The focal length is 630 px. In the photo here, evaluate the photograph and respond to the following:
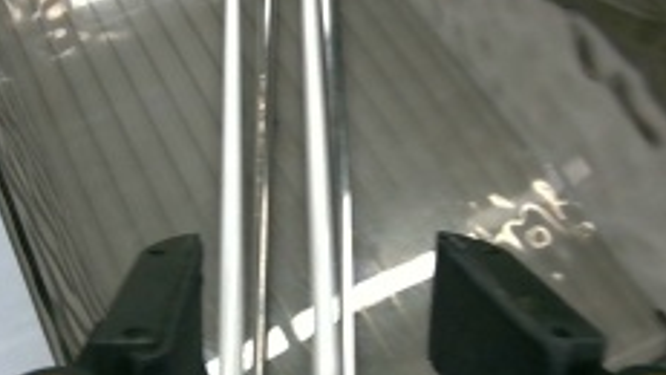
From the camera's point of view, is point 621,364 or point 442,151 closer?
point 621,364

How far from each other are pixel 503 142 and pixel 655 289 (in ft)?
0.214

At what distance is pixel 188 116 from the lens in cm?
21.7

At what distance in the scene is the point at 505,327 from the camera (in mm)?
81

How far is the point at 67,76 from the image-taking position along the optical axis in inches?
8.79

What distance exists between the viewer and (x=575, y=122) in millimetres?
222

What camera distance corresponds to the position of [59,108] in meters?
0.217

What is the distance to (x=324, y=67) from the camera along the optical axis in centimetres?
22.9

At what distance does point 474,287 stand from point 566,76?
0.161 meters

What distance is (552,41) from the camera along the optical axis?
0.235 metres

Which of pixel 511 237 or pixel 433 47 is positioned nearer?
pixel 511 237

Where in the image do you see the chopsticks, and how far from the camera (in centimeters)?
(266, 183), 20.6 centimeters

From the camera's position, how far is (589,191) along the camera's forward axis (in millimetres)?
213

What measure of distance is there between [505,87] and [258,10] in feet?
0.312

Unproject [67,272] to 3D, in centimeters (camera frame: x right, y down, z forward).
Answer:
(-8.2, 2.6, 18.3)

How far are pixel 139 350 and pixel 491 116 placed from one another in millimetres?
177

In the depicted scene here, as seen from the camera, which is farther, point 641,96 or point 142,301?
point 641,96

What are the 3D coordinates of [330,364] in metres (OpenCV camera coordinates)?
(-0.001, 0.050, 0.173)
